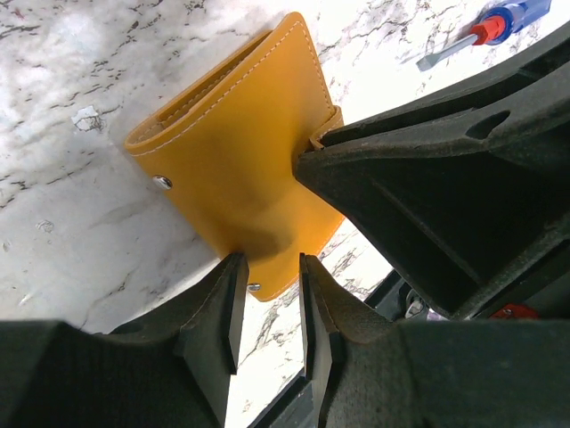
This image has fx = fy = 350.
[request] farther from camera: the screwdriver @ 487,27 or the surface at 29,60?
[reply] the screwdriver @ 487,27
